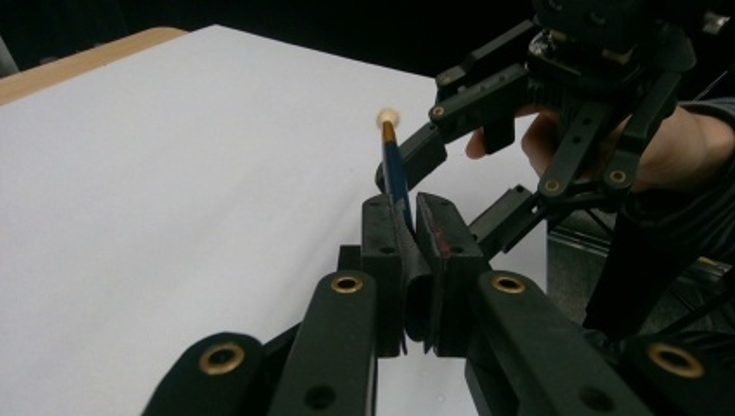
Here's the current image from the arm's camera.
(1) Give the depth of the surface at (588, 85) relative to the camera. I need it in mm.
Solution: It's 157 millimeters away.
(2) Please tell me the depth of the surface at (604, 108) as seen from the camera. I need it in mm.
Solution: Its depth is about 153 millimeters.
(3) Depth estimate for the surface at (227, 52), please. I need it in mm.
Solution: That's 497 millimeters.
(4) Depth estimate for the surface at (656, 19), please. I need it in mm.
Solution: 142 millimeters, roughly.
